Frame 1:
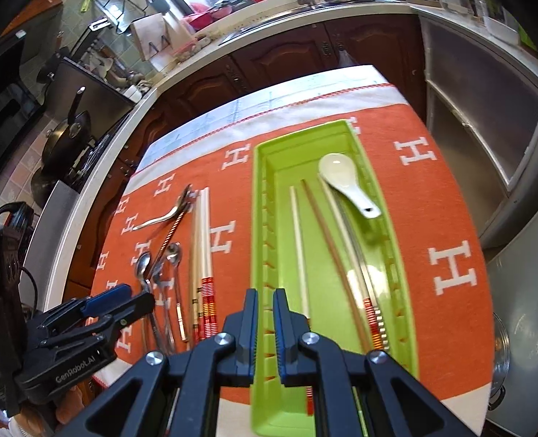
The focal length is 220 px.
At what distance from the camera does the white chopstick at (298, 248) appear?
about 8.6 inches
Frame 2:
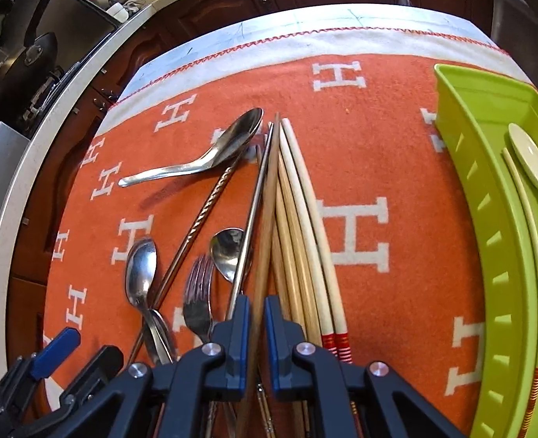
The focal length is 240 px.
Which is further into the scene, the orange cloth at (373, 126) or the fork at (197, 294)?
the orange cloth
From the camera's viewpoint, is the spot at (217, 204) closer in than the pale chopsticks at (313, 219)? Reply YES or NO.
NO
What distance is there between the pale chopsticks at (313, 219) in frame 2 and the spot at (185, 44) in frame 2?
about 17.4 inches
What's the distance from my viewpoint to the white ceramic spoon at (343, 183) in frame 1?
about 8.9 inches
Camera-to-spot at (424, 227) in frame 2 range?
about 4.6 inches
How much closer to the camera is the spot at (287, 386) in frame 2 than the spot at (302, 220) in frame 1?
6.9 inches
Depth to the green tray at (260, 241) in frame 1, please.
about 7.9 inches
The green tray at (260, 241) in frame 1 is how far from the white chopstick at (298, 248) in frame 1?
about 1.7 inches
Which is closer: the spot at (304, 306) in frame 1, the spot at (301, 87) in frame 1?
the spot at (304, 306) in frame 1
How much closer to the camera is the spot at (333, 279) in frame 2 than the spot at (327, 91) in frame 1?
9.7 inches
